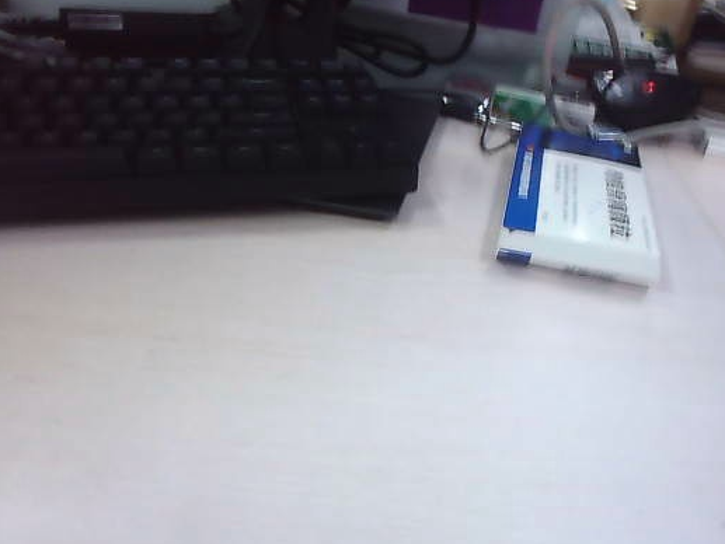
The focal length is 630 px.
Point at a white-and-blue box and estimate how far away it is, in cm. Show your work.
Position in the image: (579, 211)
Opposite edges: (508, 191), (652, 216)
Size in the image = √((652 − 508)² + (216 − 191)²) = 146 px
Actual size ≈ 9.6 cm
Depth = focal length × actual size ÷ size in the image = 630 × 9.6 ÷ 146 = 41.4 cm
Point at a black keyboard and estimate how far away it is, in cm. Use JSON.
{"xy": [185, 135], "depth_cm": 36.6}
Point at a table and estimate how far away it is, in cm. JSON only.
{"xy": [396, 443], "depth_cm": 26.9}
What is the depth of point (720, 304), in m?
0.39
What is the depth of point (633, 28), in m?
0.63
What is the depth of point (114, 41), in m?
0.50
